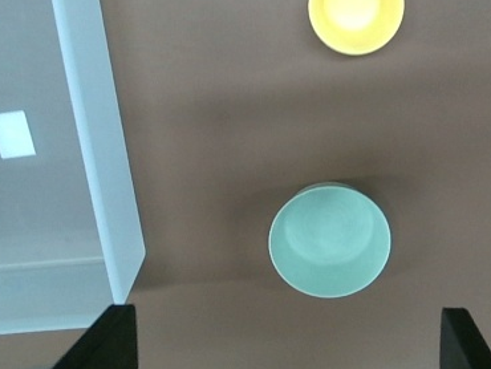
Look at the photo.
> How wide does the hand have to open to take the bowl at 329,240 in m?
0.119 metres
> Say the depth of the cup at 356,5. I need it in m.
0.476 metres
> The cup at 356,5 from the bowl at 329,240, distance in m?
0.249 metres
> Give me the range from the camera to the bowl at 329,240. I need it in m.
0.554 metres
